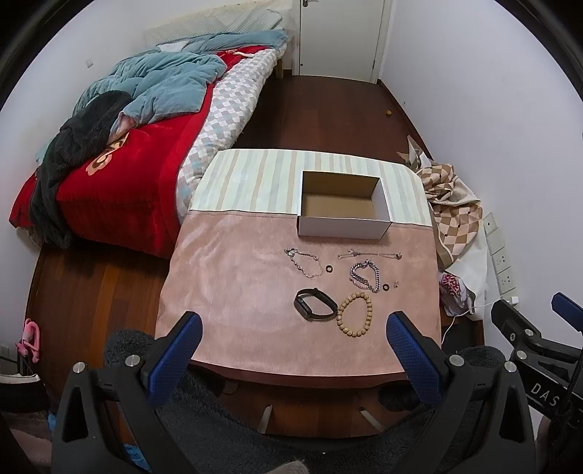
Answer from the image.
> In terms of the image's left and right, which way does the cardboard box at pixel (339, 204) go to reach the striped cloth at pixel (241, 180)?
left
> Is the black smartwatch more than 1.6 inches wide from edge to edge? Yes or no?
yes
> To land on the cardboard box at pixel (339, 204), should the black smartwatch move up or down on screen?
up
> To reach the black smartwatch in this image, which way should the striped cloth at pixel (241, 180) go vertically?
down
